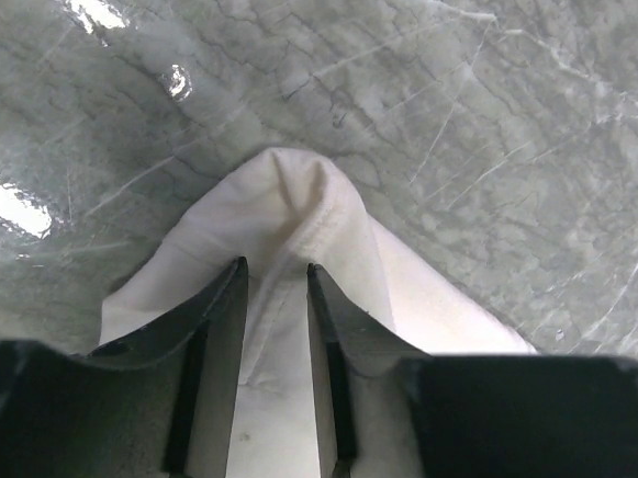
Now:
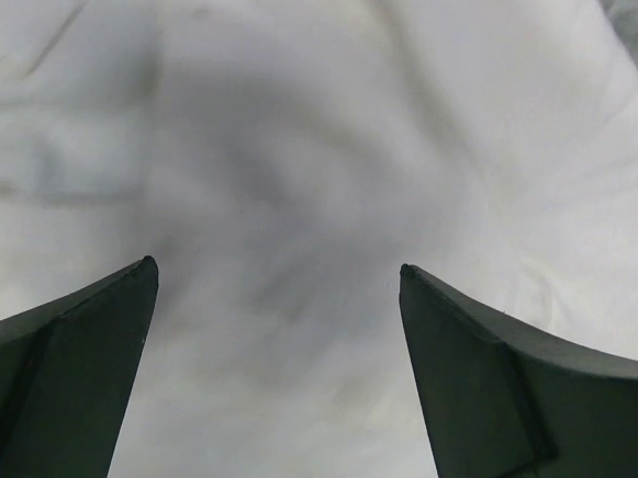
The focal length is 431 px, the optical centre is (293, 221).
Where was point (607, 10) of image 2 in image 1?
out of view
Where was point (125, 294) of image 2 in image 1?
on the gripper
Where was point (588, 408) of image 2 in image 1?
on the gripper
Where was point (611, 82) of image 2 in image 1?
out of view
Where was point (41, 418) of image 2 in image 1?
on the gripper
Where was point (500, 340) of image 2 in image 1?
on the gripper
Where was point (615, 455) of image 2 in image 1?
on the gripper
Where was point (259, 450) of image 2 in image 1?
out of view
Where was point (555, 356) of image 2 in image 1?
on the gripper
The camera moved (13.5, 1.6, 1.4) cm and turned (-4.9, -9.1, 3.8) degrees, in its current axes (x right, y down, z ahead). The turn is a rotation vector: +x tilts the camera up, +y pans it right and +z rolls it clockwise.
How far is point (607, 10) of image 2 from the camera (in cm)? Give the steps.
Match in image 1: out of view, so can't triangulate
Depth by eye ≈ 17.9 cm
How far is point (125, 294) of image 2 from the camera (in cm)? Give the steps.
Match in image 1: it moves with the camera, so can't triangulate
Depth by eye ≈ 12.2 cm
